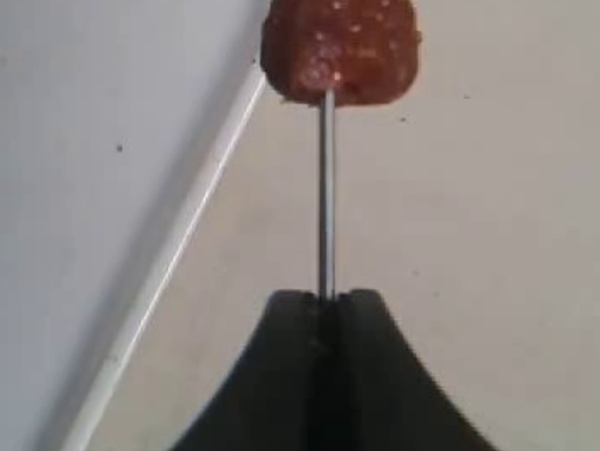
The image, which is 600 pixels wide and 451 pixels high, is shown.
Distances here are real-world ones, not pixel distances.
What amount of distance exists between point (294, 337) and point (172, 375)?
177mm

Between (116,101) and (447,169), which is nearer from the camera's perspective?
(447,169)

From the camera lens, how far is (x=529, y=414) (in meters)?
0.238

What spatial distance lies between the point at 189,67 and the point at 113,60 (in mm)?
30

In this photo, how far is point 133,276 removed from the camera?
0.908 ft

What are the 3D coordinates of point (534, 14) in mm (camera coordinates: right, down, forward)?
(72, -64, 249)

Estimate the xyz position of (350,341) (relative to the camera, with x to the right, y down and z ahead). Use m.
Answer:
(0.006, 0.013, 0.101)

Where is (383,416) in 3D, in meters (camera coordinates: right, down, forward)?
(0.008, 0.019, 0.086)

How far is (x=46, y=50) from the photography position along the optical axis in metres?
0.299

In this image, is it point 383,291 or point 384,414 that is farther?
point 383,291

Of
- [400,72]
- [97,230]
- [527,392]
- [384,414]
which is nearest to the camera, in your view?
[384,414]

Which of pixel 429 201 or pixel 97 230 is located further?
pixel 97 230

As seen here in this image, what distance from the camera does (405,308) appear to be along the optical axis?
0.252 metres

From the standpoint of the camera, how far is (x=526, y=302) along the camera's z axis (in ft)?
0.792

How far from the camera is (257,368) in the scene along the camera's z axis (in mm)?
95

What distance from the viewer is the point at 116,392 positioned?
0.907ft

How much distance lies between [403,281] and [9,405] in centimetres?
13.6

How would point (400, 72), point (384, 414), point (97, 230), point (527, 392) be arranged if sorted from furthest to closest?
point (97, 230), point (527, 392), point (400, 72), point (384, 414)

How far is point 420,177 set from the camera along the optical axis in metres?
0.255

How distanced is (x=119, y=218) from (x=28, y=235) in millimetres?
35

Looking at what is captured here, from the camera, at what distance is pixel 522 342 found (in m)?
0.241

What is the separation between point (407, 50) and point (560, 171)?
14.4cm

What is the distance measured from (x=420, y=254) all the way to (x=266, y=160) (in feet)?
0.192
